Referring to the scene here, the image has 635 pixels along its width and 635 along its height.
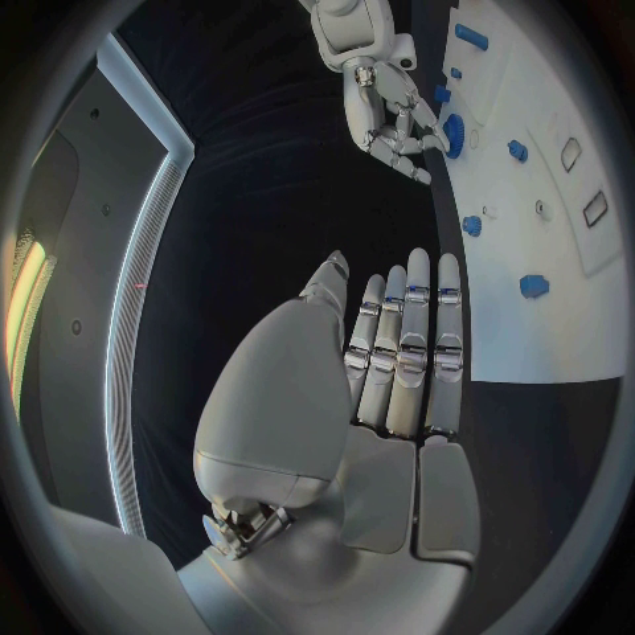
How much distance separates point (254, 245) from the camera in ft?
2.46

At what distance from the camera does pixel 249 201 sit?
2.603ft

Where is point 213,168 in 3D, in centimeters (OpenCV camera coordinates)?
(-69.7, -77.9, 90.5)

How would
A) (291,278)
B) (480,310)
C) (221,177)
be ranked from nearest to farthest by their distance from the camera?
(480,310) → (291,278) → (221,177)

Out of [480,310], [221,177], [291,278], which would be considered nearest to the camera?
[480,310]

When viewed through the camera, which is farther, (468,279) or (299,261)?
(299,261)

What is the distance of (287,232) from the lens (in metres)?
0.72

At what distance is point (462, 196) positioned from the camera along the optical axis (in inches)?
8.12

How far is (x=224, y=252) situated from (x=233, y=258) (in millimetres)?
75

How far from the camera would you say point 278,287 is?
0.69m

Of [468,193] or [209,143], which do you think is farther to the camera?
[209,143]

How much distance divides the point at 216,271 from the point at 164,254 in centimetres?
57.6

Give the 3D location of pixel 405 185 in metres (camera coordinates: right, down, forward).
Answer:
(0.340, -0.428, 0.614)

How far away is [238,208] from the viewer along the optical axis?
80.2 centimetres

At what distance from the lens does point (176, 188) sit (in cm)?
94.4

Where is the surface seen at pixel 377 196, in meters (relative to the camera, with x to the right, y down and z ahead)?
(0.223, -0.385, 0.636)

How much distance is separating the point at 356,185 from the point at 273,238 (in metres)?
0.39

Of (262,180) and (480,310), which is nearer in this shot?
(480,310)

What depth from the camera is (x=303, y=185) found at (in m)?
0.73

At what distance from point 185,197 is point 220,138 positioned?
0.43 meters

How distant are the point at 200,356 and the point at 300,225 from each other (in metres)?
0.67

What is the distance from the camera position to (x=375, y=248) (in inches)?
23.90

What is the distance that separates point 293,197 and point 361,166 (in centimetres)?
32.4
